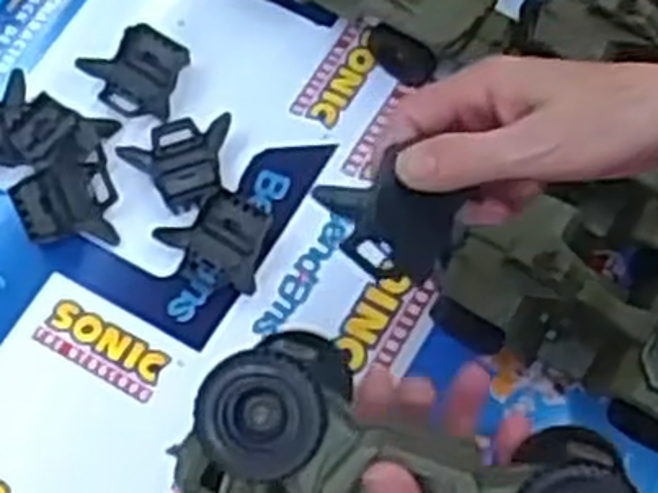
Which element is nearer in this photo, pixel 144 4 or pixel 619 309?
pixel 619 309

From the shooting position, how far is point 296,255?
2.217 ft

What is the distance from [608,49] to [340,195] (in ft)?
0.824

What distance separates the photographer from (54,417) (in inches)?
25.68

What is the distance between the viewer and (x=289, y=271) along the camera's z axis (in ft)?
2.211

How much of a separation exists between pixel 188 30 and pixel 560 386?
12.62 inches

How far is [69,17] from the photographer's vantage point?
751mm

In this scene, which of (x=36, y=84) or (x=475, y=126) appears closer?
(x=475, y=126)

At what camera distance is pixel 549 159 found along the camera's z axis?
0.442 m

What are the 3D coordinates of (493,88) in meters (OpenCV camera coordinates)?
(0.067, -0.064, 0.462)

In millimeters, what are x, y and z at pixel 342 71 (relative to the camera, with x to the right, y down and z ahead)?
(8, -110, 722)

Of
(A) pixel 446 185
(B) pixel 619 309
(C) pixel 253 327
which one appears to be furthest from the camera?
(C) pixel 253 327

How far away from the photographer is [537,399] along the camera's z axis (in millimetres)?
642

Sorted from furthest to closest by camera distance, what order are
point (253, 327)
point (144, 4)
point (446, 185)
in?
point (144, 4) → point (253, 327) → point (446, 185)

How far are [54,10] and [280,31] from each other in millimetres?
145

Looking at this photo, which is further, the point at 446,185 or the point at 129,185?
the point at 129,185

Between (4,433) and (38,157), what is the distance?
0.159 m

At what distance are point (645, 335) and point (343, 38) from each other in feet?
0.890

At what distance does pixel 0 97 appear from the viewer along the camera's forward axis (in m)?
0.719

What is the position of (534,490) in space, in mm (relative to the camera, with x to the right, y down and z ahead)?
(68, 81, 378)

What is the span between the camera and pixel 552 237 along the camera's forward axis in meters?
0.606

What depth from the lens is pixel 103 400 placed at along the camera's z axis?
654mm

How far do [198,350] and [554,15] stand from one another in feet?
0.916
